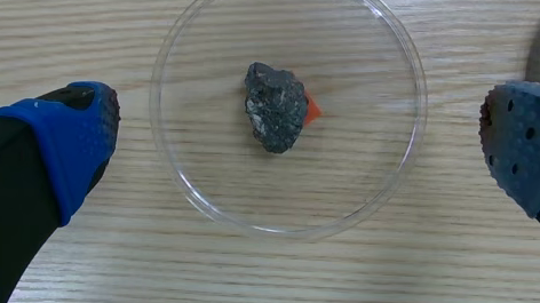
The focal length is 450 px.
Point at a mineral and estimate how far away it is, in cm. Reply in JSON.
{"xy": [275, 108], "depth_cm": 14.2}
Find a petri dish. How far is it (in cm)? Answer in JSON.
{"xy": [213, 53], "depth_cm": 15.9}
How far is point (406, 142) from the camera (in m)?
0.15
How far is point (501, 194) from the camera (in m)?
0.15
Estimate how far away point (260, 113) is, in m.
0.14
